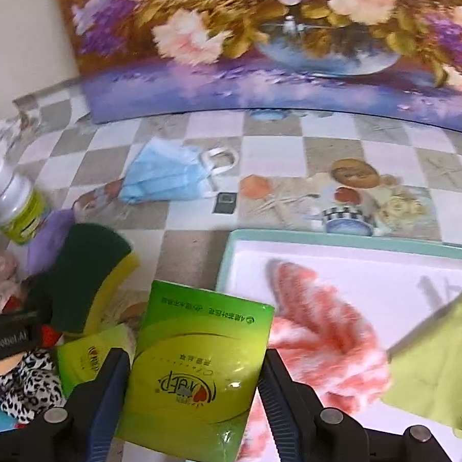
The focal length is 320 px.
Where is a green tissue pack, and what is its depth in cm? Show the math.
Location: (200, 368)
Edges: (130, 358), (255, 389)
Span in the image = √((255 − 130)² + (389 − 358)²) = 129 px
Physical span ≈ 4.5 cm
Distance from the camera = focal length × physical span / span in the image = 320 × 4.5 / 129 = 11.2 cm
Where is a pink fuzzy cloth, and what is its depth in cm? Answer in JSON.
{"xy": [328, 337], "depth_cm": 18.2}
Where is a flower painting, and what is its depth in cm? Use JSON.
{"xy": [287, 14], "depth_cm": 23.9}
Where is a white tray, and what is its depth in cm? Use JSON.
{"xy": [348, 245], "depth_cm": 22.1}
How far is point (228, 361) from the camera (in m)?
0.104
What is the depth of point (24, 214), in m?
0.276
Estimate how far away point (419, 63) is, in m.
0.226
